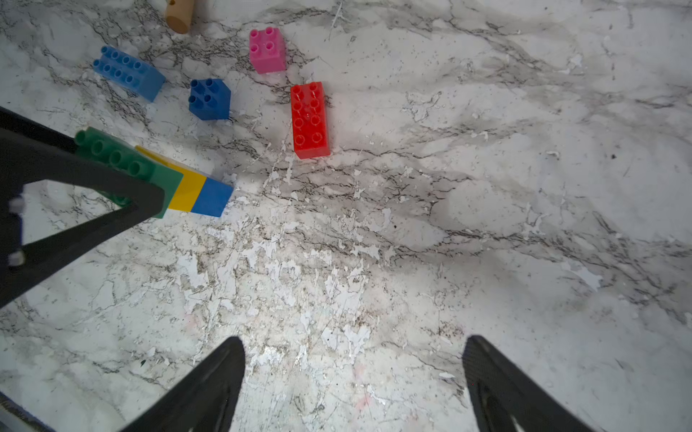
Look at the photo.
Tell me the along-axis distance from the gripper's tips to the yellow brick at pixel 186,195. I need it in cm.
11.6 centimetres.

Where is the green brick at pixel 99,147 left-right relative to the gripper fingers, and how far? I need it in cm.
Left: 15.1 centimetres.

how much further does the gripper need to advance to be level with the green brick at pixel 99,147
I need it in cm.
8.4 centimetres.

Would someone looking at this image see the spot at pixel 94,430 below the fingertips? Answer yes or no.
Yes.

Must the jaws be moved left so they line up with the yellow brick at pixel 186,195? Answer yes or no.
Yes.

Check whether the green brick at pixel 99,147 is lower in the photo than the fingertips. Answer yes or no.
No.

